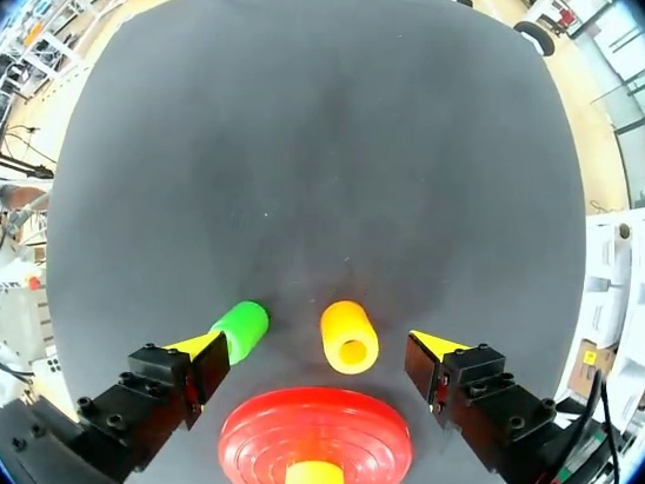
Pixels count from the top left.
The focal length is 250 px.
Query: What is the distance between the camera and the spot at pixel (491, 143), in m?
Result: Around 0.165m.
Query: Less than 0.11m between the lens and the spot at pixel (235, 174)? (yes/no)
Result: No.
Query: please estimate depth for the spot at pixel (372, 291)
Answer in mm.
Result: About 162mm from the camera.
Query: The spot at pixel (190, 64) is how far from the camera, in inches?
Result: I'd estimate 6.8in.
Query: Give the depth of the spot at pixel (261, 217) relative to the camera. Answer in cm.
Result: Approximately 16.5cm.
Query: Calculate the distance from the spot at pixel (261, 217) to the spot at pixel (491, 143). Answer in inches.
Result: Estimated: 7.7in.
